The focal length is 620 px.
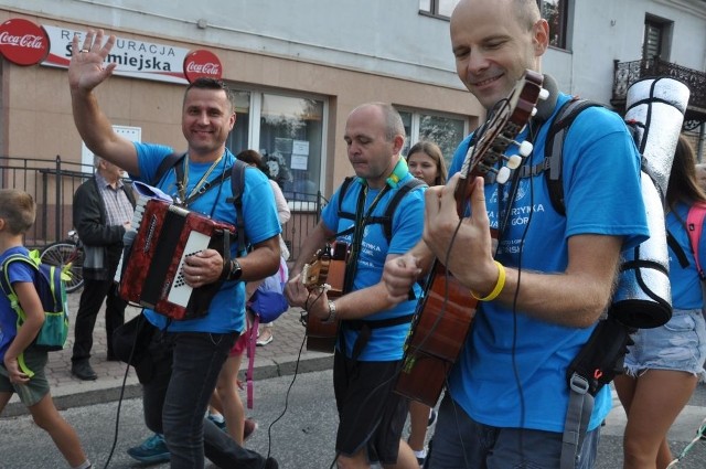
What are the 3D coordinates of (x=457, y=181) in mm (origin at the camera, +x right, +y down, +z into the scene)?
(237, -120, 1416)

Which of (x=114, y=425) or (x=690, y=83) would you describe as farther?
(x=690, y=83)

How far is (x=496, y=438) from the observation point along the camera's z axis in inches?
67.2

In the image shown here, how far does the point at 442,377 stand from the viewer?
1795 mm

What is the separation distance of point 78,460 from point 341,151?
941 centimetres

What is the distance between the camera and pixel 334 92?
40.0ft

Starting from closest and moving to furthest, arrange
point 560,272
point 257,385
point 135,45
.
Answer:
point 560,272 → point 257,385 → point 135,45

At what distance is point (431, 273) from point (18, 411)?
13.4 ft

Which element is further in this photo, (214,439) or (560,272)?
(214,439)

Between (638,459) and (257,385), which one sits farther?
(257,385)

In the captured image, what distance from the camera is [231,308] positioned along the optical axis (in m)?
2.96

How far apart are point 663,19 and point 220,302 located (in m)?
18.9

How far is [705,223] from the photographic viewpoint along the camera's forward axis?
10.0 feet

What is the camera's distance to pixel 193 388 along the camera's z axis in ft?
9.27

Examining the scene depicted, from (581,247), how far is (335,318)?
57.1 inches

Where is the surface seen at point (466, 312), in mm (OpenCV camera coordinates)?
(308, 213, 1696)

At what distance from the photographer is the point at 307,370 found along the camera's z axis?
6.11m

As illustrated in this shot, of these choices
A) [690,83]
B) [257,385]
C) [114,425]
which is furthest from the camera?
[690,83]

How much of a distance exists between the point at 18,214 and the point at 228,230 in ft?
4.79

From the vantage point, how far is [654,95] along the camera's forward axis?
210cm

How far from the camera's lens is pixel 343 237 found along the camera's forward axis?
10.2 ft

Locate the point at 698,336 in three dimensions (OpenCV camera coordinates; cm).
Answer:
(172, 50, 309)

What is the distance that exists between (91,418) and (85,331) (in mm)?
869
